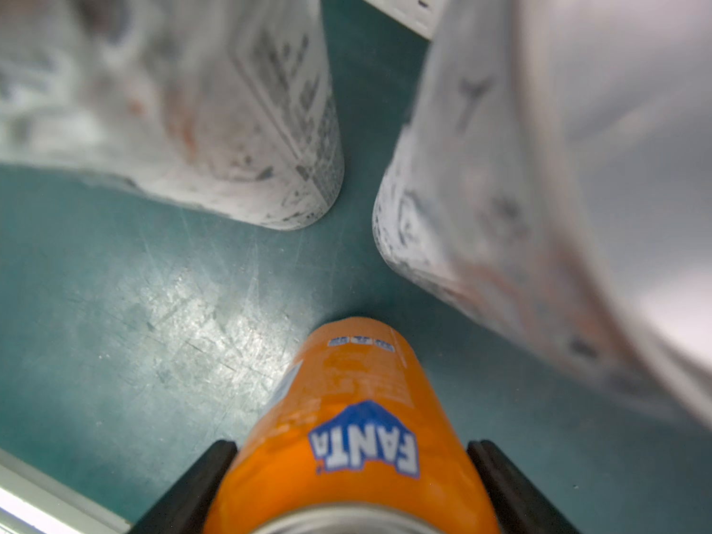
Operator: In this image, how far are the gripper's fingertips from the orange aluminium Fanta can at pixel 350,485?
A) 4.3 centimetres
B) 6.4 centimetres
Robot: A)
